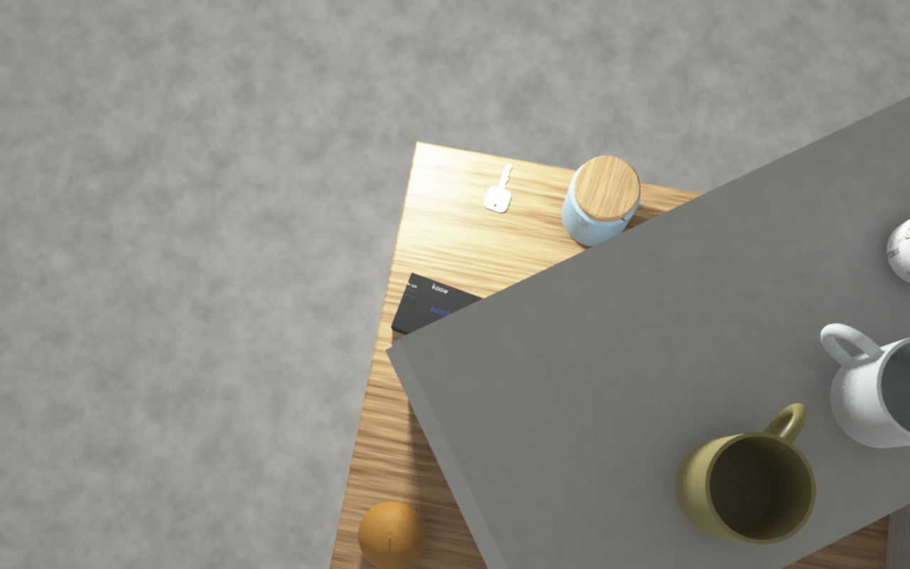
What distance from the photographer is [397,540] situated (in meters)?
1.197

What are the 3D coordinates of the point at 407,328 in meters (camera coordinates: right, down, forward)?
(-0.054, 0.050, 1.278)

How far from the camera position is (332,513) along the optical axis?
82.23 inches

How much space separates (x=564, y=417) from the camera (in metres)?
0.874

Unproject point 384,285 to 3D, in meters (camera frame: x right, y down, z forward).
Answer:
(-0.136, 0.002, 2.166)

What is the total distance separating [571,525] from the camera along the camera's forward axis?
2.820 ft

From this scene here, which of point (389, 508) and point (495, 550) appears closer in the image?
point (495, 550)

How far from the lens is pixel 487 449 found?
2.854 ft

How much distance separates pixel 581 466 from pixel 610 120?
145.0cm

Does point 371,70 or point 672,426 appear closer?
point 672,426

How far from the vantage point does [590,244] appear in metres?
1.307

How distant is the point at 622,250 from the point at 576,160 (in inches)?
52.51

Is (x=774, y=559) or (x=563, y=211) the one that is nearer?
(x=774, y=559)

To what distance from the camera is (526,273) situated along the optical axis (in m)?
1.317

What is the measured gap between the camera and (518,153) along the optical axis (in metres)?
2.212

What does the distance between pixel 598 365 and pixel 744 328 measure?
11.9cm

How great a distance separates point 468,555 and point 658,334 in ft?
1.576

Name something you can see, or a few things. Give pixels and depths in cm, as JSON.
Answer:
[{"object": "jar", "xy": [601, 200], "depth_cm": 119.9}, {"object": "mug", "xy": [750, 483], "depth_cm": 86.1}]
